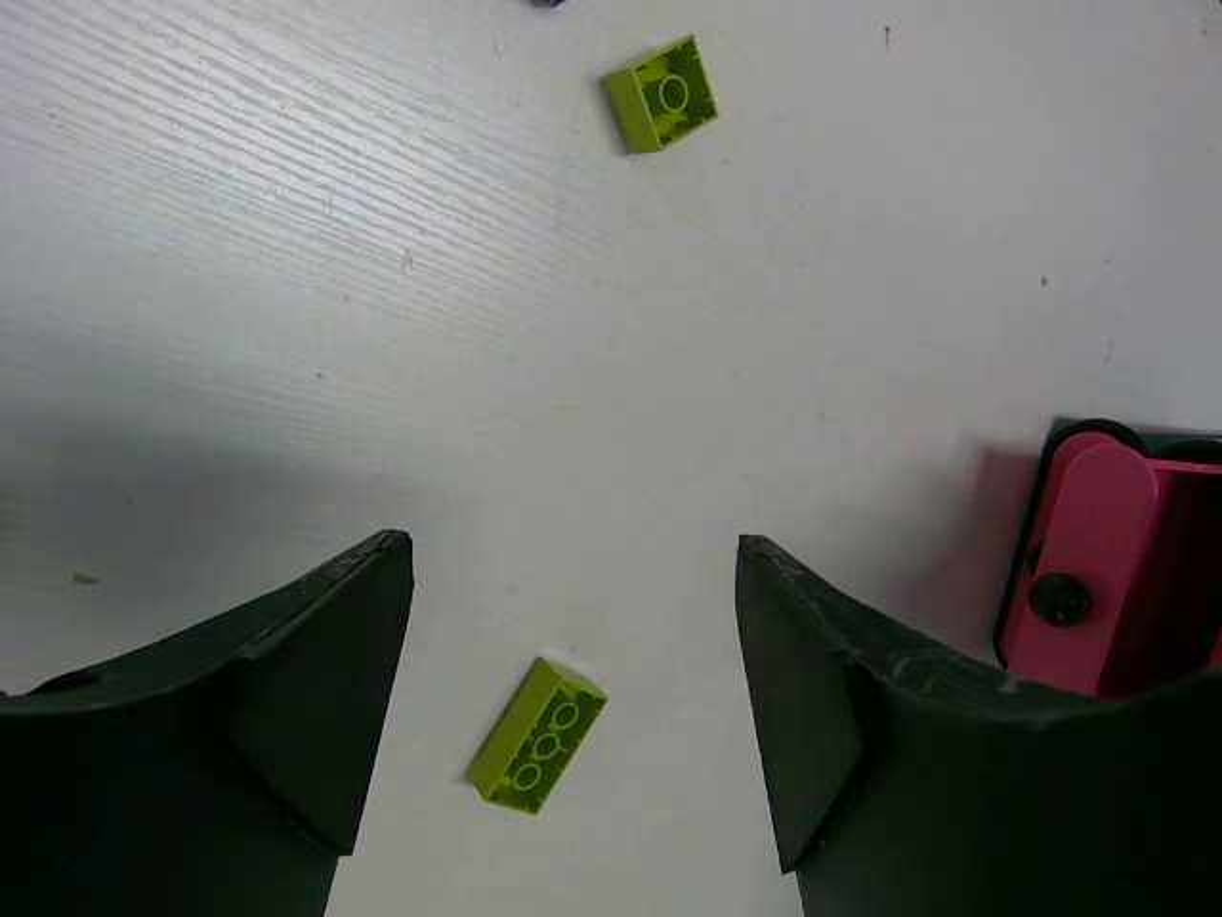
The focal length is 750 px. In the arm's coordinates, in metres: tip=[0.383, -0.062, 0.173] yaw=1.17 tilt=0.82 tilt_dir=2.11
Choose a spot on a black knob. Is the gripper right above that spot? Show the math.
Black knob: at (1058, 597)
Where the gripper would land: (358, 422)
Error right in the picture: about 0.349 m
Error up in the picture: about -0.118 m
Picture right, in the arm's axes = (cos(yaw), sin(yaw)) = (cos(1.17), sin(1.17)) = (0.390, 0.921)
Picture up, in the arm's axes = (-sin(yaw), cos(yaw)) = (-0.921, 0.390)
Move = error right * picture right + error up * picture up = 0.349 * (0.390, 0.921) + (-0.118) * (-0.921, 0.390) = (0.245, 0.275) m
New position = tip + move = (0.383, -0.062) + (0.245, 0.275) = (0.628, 0.213) m
Length of the move = sqrt(0.245^2 + 0.275^2) = 0.368 m
Lined up (within 0.02 m)? 0.368 >= 0.02, so no
